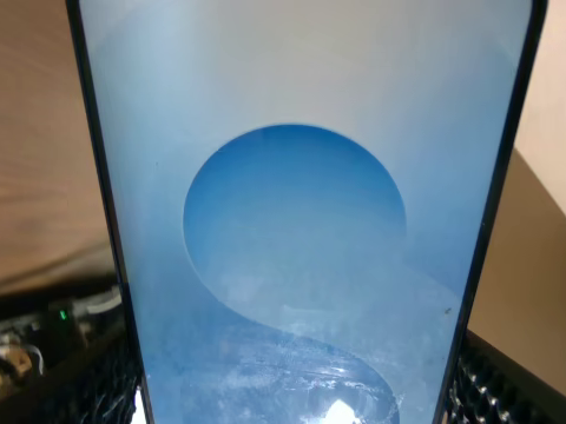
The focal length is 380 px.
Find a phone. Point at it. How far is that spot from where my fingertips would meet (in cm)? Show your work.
Where the fingertips would meet: at (292, 348), depth ~ 9.5 cm
Phone: at (305, 119), depth ~ 6.8 cm
Forward = object depth - fingertip depth = 6.8 - 9.5 = -2.7 cm
Right of the fingertips ~ 0.3 cm
Down from the fingertips ~ -5.0 cm
Straight-line distance = sqrt(forward**2 + right**2 + down**2) = sqrt((-2.7)**2 + 0.3**2 + (-5.0)**2) = 5.7 cm
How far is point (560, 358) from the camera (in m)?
0.814
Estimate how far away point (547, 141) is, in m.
0.728
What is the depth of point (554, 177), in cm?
78.4
